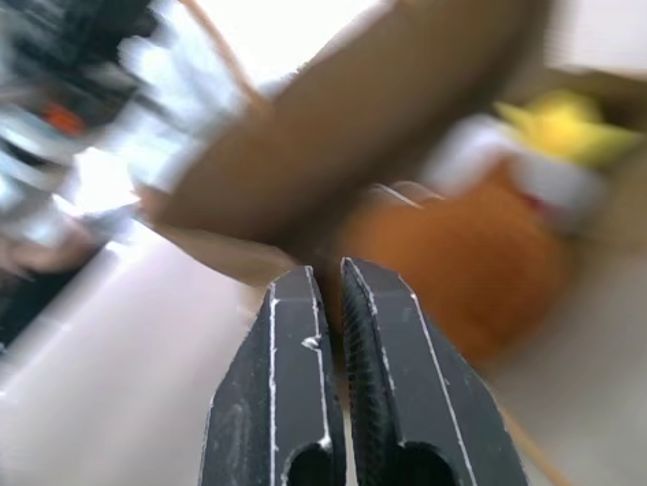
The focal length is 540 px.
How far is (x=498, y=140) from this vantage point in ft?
0.866

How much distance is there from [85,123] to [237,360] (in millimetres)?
252

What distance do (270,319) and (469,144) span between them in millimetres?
226

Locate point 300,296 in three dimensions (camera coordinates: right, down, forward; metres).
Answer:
(-0.004, 0.008, 0.079)

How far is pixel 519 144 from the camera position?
261mm

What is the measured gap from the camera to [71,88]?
0.250 m

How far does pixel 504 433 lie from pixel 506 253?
0.549 feet

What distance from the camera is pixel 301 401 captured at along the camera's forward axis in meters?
0.062

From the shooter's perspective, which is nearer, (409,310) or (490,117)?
(409,310)

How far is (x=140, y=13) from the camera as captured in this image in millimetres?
230

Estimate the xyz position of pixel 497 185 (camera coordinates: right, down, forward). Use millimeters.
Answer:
(72, -24, 230)

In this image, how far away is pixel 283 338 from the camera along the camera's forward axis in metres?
0.070

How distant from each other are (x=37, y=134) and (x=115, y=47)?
0.073 metres

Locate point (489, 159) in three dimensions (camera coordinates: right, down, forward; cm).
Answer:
(7.3, -3.7, 24.4)

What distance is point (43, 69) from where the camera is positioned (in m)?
0.231

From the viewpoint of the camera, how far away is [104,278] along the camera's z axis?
0.704 metres

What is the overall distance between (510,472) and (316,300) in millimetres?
33

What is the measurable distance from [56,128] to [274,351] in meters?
0.259

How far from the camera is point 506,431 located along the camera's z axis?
6.4cm
